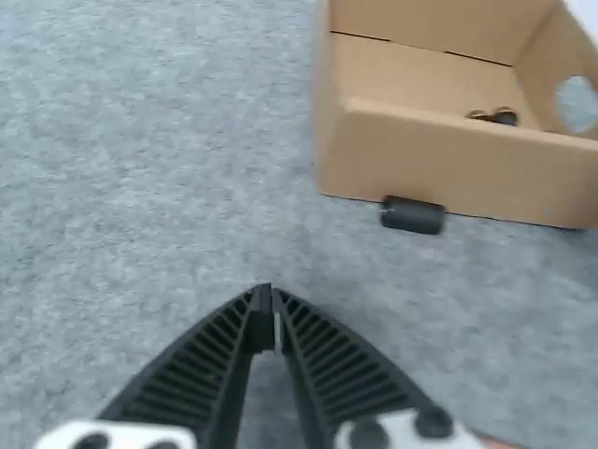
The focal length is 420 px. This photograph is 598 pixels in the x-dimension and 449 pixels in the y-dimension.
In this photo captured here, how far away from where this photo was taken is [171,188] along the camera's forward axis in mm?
234

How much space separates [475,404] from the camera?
0.196 metres

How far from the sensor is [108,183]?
0.745ft

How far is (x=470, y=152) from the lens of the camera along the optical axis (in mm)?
222

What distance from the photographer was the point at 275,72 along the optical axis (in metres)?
0.315

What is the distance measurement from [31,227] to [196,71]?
0.155m

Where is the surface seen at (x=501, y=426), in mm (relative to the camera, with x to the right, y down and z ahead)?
(93, 92, 193)

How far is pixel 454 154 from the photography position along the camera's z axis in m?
0.223

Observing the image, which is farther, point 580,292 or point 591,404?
point 580,292

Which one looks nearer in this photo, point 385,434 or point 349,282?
point 385,434

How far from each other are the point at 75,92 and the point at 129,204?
9.5cm

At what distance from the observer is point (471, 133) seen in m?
0.211

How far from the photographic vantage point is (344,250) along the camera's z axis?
23.2cm

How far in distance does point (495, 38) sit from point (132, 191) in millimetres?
324

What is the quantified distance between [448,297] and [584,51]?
0.221 m

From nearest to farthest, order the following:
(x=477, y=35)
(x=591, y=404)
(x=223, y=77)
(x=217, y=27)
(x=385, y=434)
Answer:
(x=385, y=434) → (x=591, y=404) → (x=223, y=77) → (x=217, y=27) → (x=477, y=35)

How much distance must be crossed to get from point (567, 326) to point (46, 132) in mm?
309

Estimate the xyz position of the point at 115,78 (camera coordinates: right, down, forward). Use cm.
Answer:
(-11.9, -9.5, 27.6)

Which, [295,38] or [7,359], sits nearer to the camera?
[7,359]

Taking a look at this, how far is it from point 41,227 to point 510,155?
9.40 inches

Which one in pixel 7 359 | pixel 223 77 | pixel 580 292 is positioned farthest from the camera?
pixel 223 77

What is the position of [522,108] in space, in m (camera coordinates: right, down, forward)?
(0.186, -0.096, 0.350)

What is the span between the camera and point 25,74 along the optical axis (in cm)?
26.2
